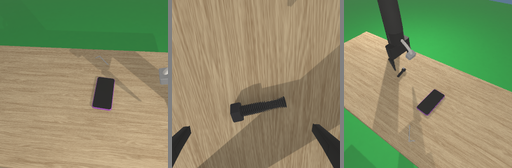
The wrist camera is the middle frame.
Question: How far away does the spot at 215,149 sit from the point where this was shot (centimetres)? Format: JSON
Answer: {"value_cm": 23.5}

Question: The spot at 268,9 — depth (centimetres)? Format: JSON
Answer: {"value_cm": 16.0}

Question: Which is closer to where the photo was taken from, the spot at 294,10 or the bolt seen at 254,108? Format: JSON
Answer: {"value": "spot at 294,10"}

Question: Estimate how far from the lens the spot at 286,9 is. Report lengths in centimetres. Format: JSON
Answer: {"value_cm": 16.0}

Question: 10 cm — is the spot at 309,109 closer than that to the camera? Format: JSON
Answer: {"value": false}

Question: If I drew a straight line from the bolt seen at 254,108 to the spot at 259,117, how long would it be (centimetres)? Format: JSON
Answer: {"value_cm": 3.4}

